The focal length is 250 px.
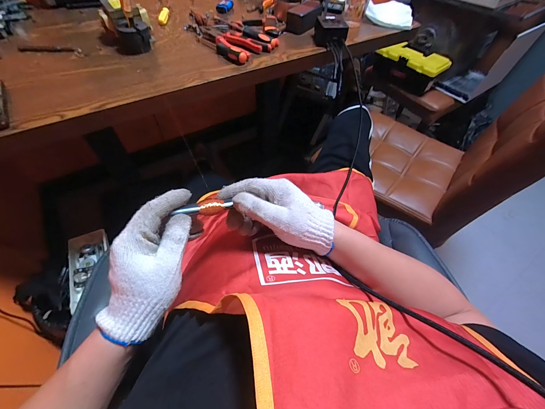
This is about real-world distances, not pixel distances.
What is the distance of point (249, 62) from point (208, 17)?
0.236 meters

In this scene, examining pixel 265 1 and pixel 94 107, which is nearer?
pixel 94 107

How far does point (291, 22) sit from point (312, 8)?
0.234 ft

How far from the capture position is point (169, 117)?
3.911 feet

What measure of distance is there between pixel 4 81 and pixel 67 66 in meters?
0.113

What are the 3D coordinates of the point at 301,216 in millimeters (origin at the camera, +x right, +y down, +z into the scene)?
(35, 15, 303)

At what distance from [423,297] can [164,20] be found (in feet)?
2.900

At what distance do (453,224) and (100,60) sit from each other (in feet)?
3.209

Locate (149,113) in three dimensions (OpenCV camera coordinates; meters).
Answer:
(-0.570, -0.422, 1.151)

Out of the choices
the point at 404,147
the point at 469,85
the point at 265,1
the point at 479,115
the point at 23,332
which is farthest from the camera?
the point at 479,115

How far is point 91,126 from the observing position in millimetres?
770

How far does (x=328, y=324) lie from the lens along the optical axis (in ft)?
0.675

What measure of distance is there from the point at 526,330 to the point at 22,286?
195.5 centimetres

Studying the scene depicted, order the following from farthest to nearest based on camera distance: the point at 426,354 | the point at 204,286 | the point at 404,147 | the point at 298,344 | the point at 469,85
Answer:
the point at 469,85 > the point at 404,147 > the point at 204,286 > the point at 426,354 > the point at 298,344

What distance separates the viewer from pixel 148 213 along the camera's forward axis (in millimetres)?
266

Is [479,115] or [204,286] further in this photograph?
[479,115]

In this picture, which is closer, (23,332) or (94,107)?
(94,107)

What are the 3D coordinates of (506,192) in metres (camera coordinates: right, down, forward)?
(0.501, -0.026, 0.530)

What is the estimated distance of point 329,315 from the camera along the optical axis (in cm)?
21.2

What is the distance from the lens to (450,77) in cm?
114.0

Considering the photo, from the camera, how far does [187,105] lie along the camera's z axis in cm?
116.7

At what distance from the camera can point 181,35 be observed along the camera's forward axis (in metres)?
0.649

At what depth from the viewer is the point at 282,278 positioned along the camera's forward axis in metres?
0.290
